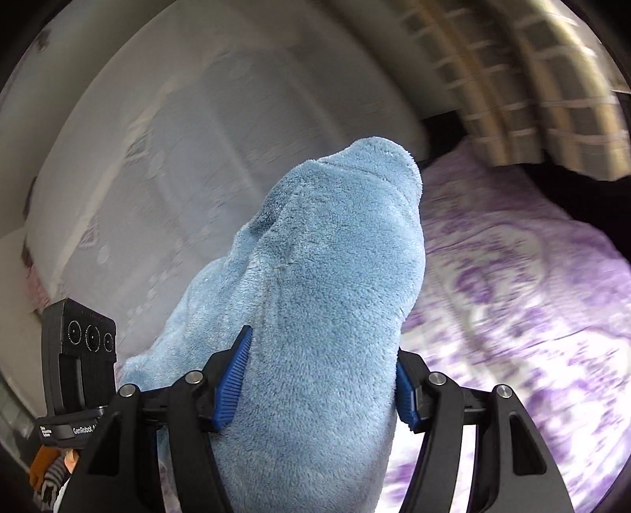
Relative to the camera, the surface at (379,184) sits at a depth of 131 mm.
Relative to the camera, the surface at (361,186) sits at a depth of 130 mm.
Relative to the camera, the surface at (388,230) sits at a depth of 116 mm.
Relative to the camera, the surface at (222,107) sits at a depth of 532 mm.
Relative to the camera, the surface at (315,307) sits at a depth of 101 mm.
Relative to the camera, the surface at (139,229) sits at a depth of 690 mm.
